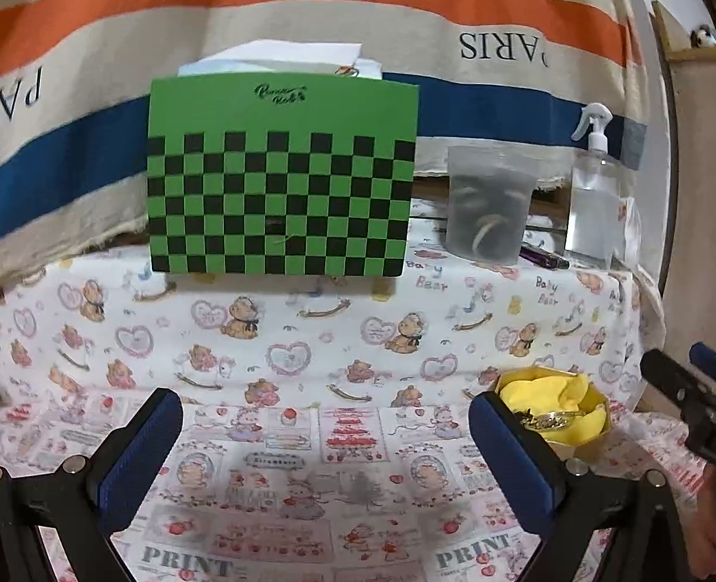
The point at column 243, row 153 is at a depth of eighteen centimetres.
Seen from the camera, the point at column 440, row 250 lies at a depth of thirty-three centimetres.
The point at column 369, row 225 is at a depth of twenty-two centimetres.
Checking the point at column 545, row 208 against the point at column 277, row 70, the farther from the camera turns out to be the point at column 545, row 208.
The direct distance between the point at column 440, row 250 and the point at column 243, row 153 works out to twenty-one centimetres.
